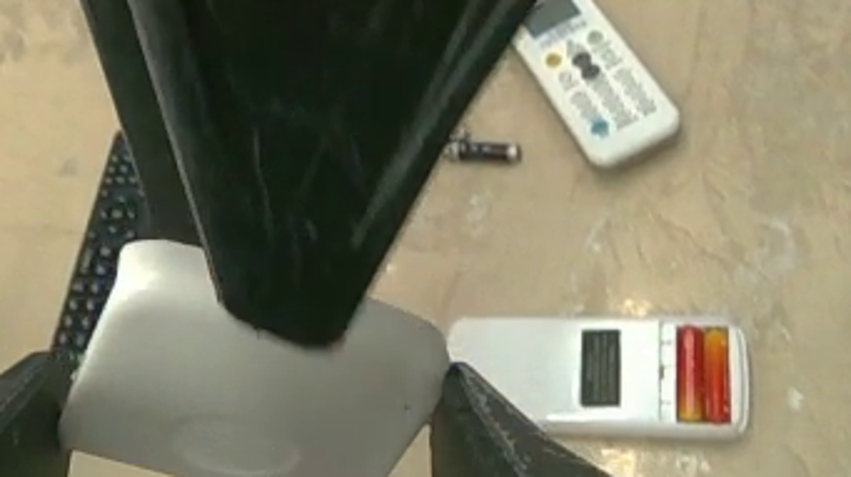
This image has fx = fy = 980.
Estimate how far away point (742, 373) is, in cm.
41.7
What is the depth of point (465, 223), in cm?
52.3
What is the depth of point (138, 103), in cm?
11.9
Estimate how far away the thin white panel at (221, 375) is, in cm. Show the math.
Physical size ≈ 4.6 cm
Edge pixels: (93, 338), (418, 434)
Size in pixels = √((418 − 93)² + (434 − 338)²) = 339 px
Depth = focal length × physical size / size in pixels = 980 × 4.6 / 339 = 13.3 cm
